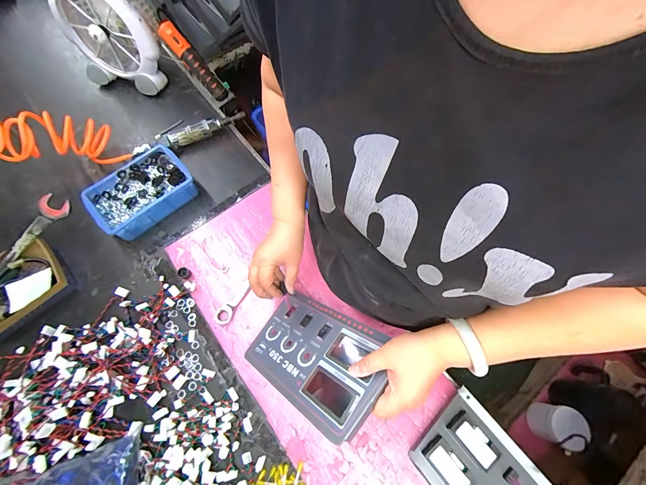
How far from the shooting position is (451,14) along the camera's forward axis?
0.422ft

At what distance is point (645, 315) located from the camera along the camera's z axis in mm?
237

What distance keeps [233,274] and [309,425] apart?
30.2cm

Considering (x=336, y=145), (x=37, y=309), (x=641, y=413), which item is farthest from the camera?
(x=641, y=413)

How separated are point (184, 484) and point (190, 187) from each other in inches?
20.59

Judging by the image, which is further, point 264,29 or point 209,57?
point 209,57

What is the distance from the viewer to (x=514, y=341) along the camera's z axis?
29.7 centimetres

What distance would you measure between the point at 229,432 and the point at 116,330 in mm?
268

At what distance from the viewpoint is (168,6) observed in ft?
2.20

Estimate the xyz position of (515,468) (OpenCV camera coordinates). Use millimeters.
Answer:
(296, 347, 441)

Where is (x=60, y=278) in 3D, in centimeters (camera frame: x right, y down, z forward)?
(-48.0, 6.7, 52.6)

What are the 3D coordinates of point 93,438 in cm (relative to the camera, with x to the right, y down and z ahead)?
(-35.5, 30.4, 44.5)

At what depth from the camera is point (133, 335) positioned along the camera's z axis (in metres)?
0.51

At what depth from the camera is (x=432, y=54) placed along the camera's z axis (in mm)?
145

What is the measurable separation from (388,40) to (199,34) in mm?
836

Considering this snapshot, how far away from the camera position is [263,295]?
47.5 centimetres

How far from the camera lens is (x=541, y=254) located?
160 millimetres

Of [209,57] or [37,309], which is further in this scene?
[209,57]

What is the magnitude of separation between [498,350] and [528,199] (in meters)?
0.23

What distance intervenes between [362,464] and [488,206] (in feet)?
1.54

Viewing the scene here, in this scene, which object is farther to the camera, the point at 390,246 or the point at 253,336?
the point at 253,336

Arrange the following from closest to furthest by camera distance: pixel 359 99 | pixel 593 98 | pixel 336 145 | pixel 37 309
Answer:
pixel 593 98 < pixel 359 99 < pixel 336 145 < pixel 37 309

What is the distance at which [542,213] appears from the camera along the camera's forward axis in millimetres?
149
